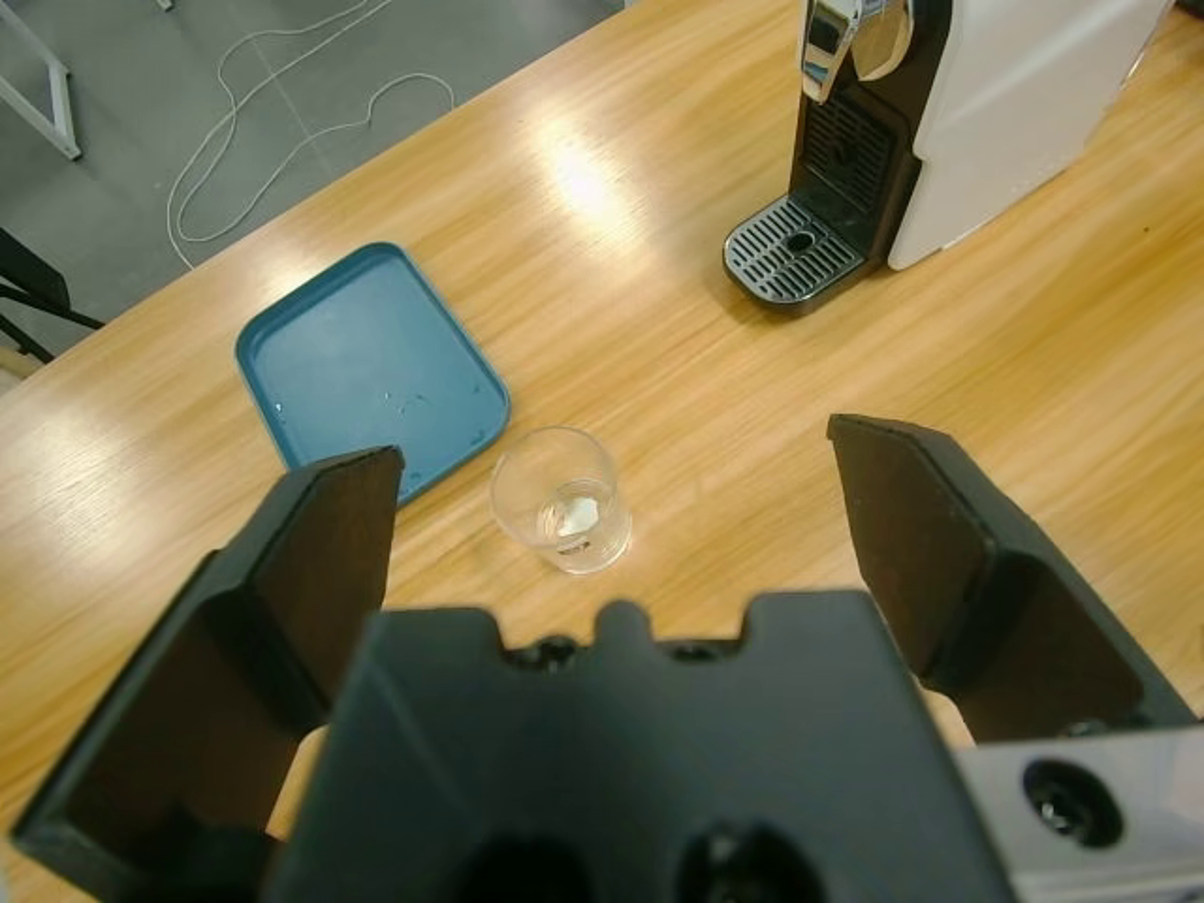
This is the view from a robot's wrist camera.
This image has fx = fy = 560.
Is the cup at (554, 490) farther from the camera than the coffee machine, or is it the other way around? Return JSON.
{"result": "cup"}
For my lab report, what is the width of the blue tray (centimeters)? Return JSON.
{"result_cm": 17.1}
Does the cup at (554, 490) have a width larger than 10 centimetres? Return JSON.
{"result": false}
